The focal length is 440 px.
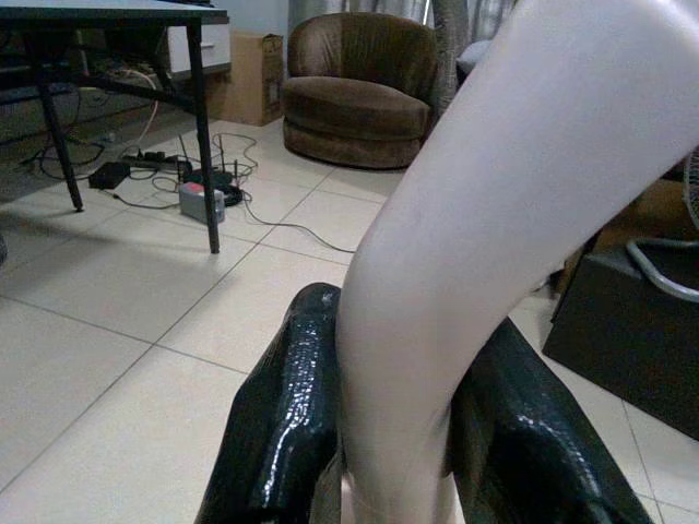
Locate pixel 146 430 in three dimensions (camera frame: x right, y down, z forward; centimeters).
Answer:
(-37.8, 32.0, 81.6)

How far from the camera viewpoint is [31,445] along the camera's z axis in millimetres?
775

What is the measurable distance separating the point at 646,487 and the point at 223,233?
4.020ft

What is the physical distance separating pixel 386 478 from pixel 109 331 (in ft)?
3.583

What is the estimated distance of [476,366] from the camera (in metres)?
0.061

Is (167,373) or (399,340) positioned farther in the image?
(167,373)

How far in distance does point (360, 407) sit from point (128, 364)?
1003 millimetres

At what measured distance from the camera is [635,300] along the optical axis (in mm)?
892

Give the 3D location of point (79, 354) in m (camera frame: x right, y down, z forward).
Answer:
(-0.581, 0.206, 0.941)

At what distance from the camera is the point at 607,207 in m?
0.082

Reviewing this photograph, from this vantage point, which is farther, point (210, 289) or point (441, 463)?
point (210, 289)

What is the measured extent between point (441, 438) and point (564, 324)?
1069 mm

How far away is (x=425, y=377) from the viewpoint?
0.202 feet

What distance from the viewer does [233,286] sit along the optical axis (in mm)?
1183

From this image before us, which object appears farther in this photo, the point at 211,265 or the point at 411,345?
the point at 211,265

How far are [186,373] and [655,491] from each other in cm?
92.2

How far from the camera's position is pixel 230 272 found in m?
1.240

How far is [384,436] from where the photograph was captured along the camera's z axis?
0.070 m

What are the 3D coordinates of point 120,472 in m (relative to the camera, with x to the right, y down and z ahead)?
(-0.393, 0.365, 0.752)

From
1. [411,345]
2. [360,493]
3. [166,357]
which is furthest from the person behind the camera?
[166,357]

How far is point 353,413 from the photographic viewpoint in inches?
2.89

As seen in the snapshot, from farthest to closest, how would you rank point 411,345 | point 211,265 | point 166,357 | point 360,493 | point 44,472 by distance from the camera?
point 211,265 > point 166,357 > point 44,472 > point 360,493 > point 411,345
